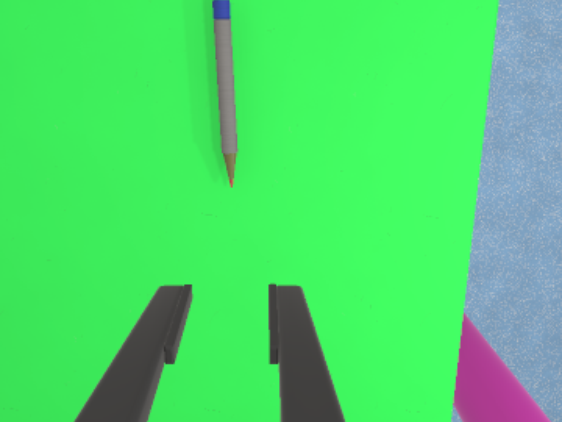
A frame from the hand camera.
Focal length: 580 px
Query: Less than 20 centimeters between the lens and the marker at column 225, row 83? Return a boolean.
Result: False
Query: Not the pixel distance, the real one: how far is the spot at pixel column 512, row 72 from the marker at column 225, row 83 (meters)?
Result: Looks like 0.941 meters.
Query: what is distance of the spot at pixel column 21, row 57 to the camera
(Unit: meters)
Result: Looks like 0.417 meters.
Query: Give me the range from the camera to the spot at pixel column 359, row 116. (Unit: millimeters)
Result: It's roughly 434 millimeters from the lens.
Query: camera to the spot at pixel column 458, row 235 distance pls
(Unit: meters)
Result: Approximately 0.459 meters.
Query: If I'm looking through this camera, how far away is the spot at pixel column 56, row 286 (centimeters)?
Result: The spot at pixel column 56, row 286 sits about 46.0 centimeters away.
